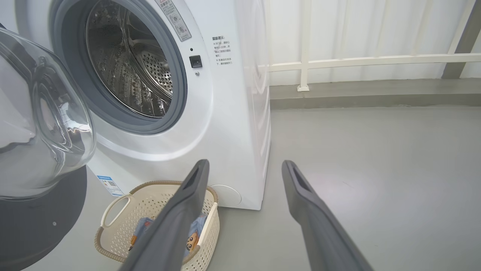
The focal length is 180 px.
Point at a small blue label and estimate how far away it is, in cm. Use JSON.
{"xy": [109, 184], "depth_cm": 67.2}
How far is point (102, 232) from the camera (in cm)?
46.3
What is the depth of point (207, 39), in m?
0.316
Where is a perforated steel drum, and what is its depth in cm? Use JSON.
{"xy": [127, 68], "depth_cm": 71.8}
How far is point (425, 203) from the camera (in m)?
0.536
